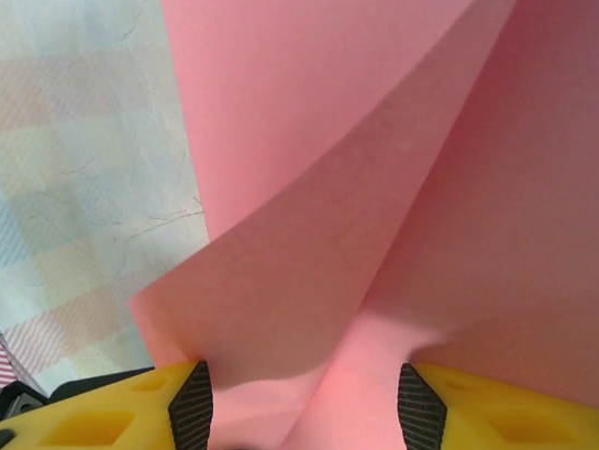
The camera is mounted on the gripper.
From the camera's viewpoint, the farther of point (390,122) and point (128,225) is point (128,225).
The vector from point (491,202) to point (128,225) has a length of 136 millimeters.
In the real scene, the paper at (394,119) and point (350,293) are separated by 37 millimeters, point to point.
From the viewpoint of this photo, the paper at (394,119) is 72 millimeters away.
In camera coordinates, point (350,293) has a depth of 90 millimeters.
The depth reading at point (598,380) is 66 millimeters.
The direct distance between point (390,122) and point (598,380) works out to 52 millimeters.
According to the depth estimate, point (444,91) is 66 millimeters from the camera.
